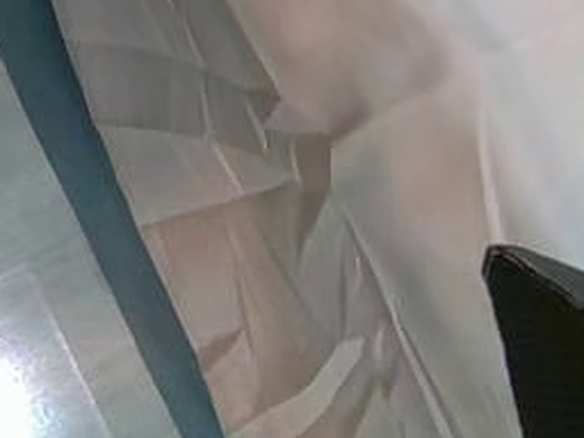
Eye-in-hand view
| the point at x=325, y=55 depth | 19.0 centimetres |
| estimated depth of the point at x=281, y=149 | 23.3 centimetres |
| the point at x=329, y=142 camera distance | 20.6 centimetres |
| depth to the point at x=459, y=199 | 18.2 centimetres |
